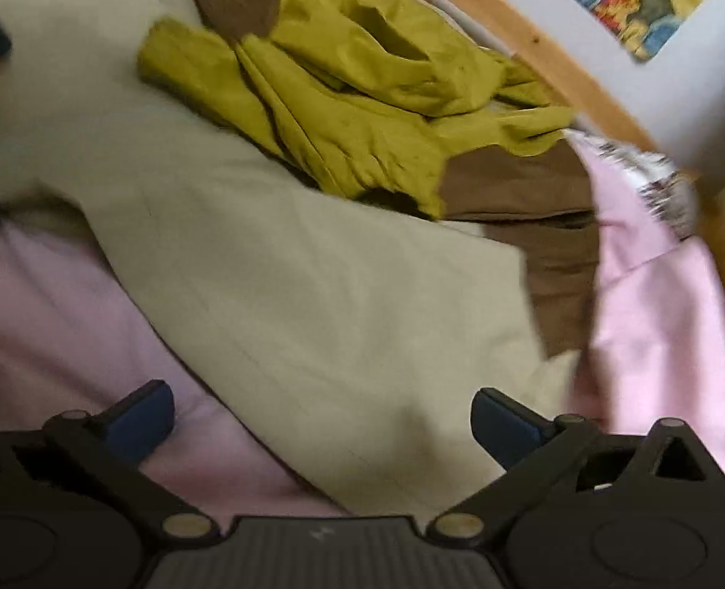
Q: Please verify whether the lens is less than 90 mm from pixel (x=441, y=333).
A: No
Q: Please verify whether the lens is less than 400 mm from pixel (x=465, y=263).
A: Yes
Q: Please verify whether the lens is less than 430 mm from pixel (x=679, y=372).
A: Yes
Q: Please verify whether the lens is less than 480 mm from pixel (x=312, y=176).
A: Yes
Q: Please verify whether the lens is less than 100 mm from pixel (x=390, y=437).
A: No
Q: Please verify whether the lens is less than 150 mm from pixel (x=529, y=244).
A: No
